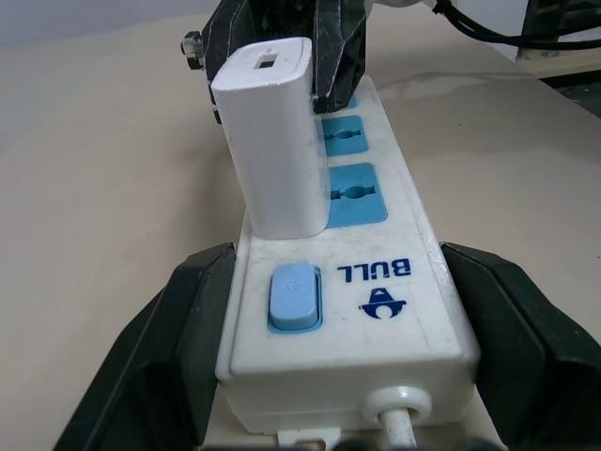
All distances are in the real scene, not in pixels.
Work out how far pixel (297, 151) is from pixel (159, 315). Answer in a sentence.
The estimated distance from pixel (159, 315) to pixel (297, 151) is 4.8 centimeters.

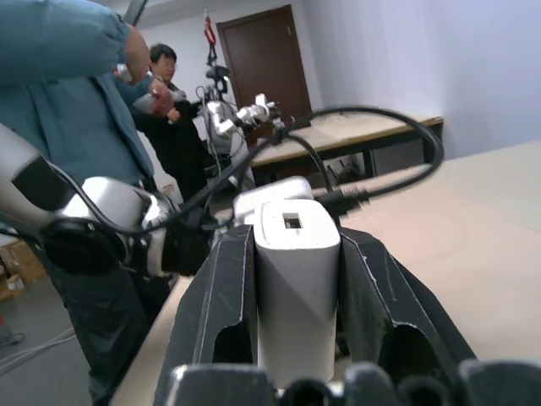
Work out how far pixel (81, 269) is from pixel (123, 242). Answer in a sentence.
The estimated distance from pixel (123, 242) to pixel (81, 269) is 4.4 centimeters.

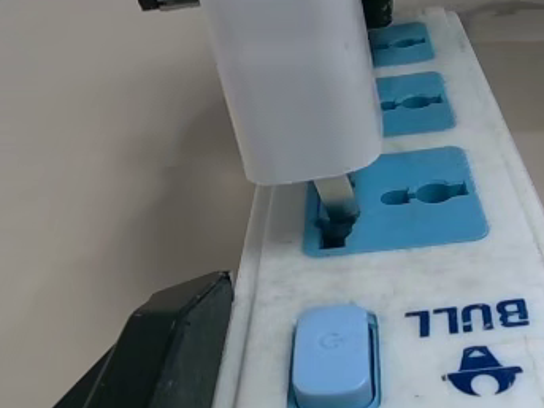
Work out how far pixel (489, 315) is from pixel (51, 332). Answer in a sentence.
The estimated distance from pixel (51, 332) to pixel (489, 315) is 11.4 centimeters.

